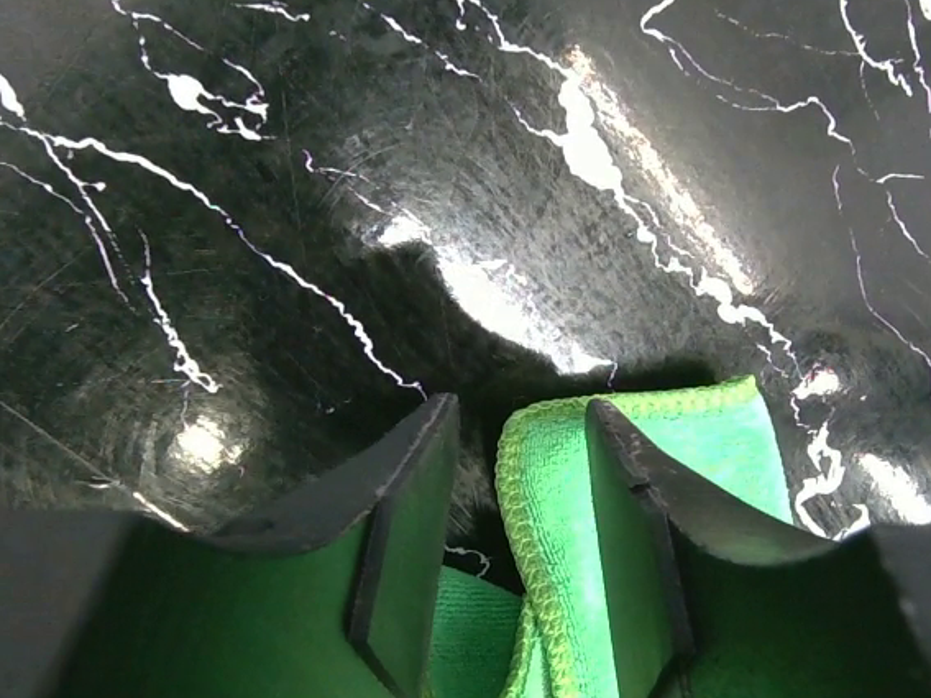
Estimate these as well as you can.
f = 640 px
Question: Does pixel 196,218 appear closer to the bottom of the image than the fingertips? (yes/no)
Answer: No

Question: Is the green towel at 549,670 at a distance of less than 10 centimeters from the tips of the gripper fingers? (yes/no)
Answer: Yes

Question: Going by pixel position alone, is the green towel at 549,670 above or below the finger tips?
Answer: Below

